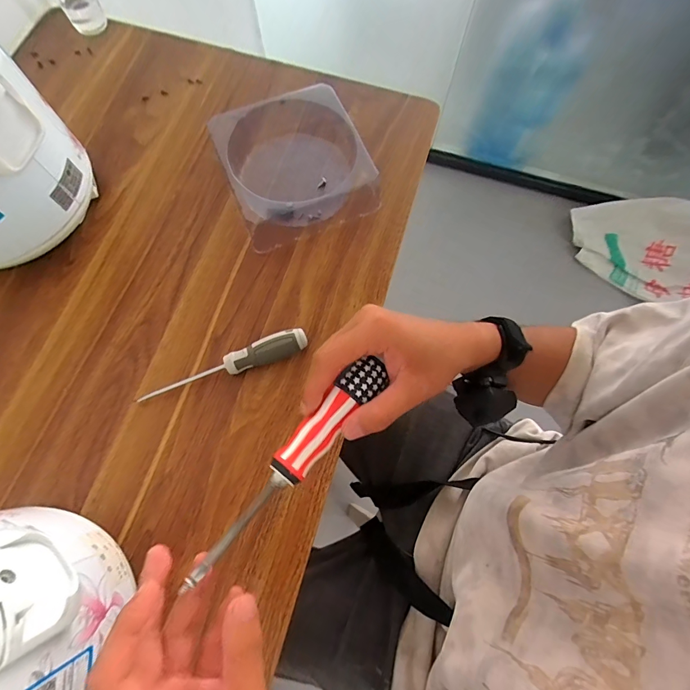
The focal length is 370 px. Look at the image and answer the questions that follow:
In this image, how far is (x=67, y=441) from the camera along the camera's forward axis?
0.374 m

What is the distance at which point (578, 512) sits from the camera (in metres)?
0.265

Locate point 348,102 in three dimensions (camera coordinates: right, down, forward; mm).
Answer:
(6, -348, 538)

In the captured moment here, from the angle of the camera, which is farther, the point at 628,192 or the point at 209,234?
the point at 628,192

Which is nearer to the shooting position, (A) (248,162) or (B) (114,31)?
(A) (248,162)

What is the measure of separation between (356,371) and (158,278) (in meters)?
0.305

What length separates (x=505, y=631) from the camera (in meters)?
0.286

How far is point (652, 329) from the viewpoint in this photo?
13.56 inches

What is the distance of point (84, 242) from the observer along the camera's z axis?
0.446 metres

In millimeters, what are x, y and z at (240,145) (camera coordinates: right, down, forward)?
(-128, -244, 460)

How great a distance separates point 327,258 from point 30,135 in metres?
0.301

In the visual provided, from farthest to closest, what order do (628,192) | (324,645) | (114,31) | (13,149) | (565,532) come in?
(628,192)
(114,31)
(324,645)
(13,149)
(565,532)

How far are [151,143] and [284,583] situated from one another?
55.3 cm

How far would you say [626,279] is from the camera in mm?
1243

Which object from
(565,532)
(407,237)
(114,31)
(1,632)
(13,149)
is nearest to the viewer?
(1,632)

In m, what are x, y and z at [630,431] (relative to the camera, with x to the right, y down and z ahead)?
(0.222, 0.067, 0.285)

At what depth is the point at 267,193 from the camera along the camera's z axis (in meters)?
0.489

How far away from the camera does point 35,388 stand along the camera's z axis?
0.393 meters

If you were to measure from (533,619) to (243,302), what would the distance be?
0.393 metres

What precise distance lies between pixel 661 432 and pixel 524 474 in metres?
0.194

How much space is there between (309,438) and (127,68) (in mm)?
618

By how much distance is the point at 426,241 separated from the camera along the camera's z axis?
1634 millimetres

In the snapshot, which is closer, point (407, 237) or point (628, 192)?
point (628, 192)
